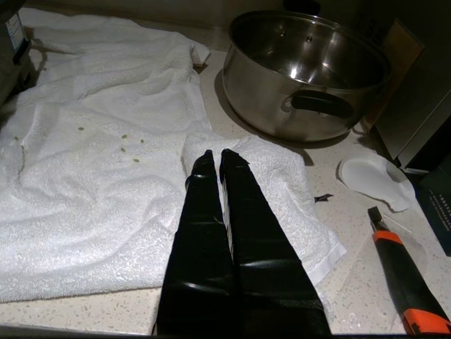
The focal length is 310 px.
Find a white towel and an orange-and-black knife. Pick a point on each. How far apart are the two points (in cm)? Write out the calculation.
White towel: at (54, 227), depth ≈ 32.8 cm
Orange-and-black knife: at (425, 320), depth ≈ 29.9 cm
Gap in the image plane ≈ 38.2 cm
Depth gap = 32.8 - 29.9 = 2.9 cm
Straight-line distance = √(gap in the image plane² + depth gap²) = √(38.2² + 2.9²) = 38.3 cm
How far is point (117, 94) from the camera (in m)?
0.493
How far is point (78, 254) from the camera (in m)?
0.312
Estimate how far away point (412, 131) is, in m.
0.426
